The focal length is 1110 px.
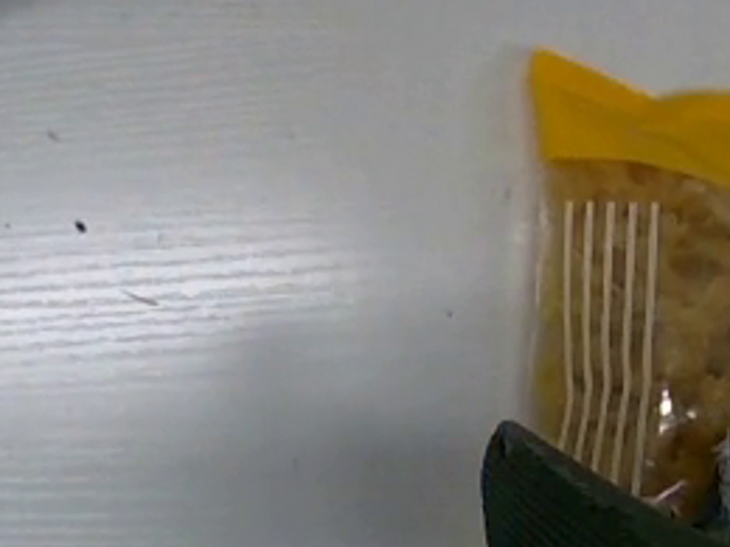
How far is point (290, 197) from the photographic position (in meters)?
0.343

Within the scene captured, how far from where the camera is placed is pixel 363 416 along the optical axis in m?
0.340

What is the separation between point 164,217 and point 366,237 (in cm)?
6.3

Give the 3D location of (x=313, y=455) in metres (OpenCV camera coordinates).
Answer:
(-0.016, 0.056, 0.338)

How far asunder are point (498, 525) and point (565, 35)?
24.2 centimetres

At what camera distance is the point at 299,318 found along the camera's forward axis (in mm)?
341

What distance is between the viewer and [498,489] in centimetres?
14.0

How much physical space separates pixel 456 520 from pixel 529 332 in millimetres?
61

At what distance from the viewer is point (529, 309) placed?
1.123 ft

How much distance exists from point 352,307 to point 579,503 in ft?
0.756

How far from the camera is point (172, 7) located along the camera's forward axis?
1.127 ft

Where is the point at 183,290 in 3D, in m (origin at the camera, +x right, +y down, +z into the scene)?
(-0.056, 0.005, 0.338)

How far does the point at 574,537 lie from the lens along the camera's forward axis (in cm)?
11.3

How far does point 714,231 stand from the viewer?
12.64 inches

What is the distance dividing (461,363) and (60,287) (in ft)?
0.413

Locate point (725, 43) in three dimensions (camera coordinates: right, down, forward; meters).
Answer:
(0.109, -0.070, 0.358)

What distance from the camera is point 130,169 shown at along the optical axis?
339mm
